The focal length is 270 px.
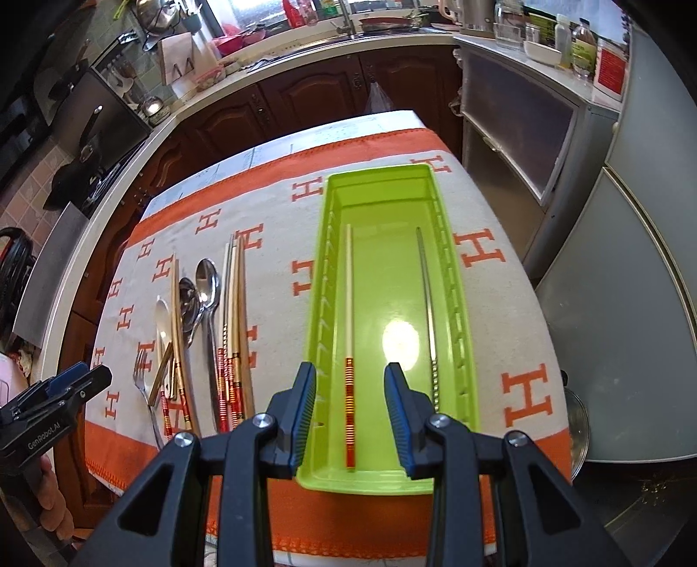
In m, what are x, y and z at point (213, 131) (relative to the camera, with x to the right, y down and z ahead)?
(-0.529, -0.661, 0.784)

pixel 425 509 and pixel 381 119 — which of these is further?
pixel 381 119

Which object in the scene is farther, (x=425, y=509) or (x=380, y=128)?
(x=380, y=128)

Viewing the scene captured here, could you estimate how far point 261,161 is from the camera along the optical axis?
43.0 centimetres

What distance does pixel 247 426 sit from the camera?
7.4 centimetres

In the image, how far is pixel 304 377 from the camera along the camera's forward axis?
0.343 feet

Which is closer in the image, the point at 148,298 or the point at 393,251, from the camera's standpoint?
the point at 393,251

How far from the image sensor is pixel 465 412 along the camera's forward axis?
159mm

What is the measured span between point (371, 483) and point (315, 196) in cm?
32.5

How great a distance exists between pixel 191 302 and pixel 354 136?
372 mm

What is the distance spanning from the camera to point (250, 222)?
340 mm

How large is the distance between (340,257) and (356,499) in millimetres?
224

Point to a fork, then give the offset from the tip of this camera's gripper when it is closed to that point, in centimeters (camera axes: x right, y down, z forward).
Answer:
(140, 380), offset (-28.3, 7.1, 13.6)

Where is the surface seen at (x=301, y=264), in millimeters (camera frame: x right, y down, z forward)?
(-52, -40, 284)

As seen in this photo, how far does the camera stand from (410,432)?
2.91 inches

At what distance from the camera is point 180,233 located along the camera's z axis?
38.2cm

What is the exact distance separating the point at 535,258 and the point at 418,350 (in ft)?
2.282

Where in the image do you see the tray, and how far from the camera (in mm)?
[404, 183], 275 mm

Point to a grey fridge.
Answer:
(631,261)

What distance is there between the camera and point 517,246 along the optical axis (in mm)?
736
